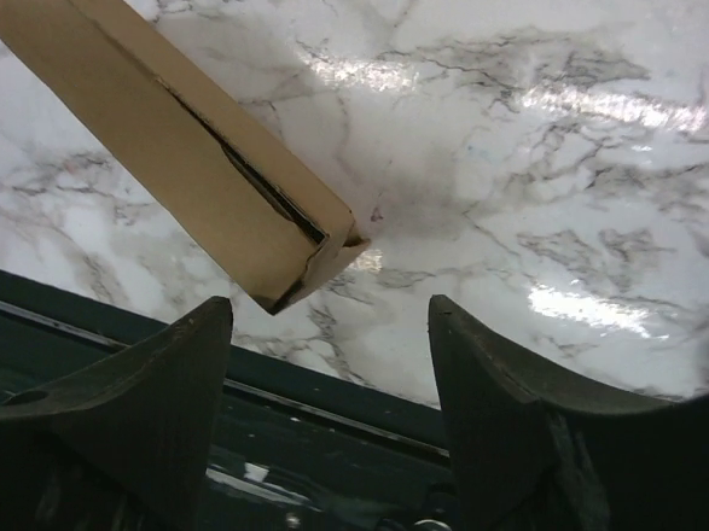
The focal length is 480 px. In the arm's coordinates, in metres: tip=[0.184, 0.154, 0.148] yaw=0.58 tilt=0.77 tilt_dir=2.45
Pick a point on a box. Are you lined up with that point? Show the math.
Box: pixel (267, 220)
Spot straight below the gripper: (399, 245)
Offset right in the picture: about -0.021 m
Offset up in the picture: about 0.026 m
Picture right, in the arm's axes = (cos(yaw), sin(yaw)) = (cos(0.58), sin(0.58)) = (0.836, 0.548)
Picture up, in the arm's axes = (-sin(yaw), cos(yaw)) = (-0.548, 0.836)
Move = offset right * picture right + offset up * picture up = -0.021 * (0.836, 0.548) + 0.026 * (-0.548, 0.836) = (-0.032, 0.010) m
New position = tip + move = (0.184, 0.154) + (-0.032, 0.010) = (0.152, 0.164) m
Distance to move = sqrt((-0.032)^2 + 0.010^2) = 0.034 m
Lined up (within 0.02 m)? 0.034 >= 0.02, so no
